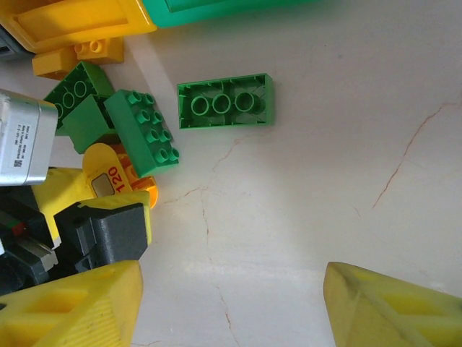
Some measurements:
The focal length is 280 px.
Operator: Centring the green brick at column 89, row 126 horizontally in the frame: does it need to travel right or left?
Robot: Right.
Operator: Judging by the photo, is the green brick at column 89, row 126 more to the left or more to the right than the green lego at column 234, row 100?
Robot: Left.
